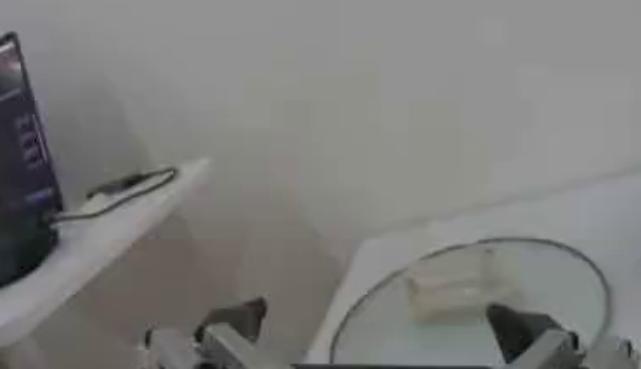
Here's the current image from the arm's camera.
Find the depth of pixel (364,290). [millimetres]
around 720 millimetres
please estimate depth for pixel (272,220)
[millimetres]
around 915 millimetres
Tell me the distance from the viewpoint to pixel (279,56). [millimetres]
around 795 millimetres
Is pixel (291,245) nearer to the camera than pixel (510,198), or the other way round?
pixel (510,198)
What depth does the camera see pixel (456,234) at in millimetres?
around 753 millimetres
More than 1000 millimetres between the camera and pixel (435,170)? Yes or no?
no
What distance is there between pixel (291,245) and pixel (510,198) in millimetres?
around 349 millimetres
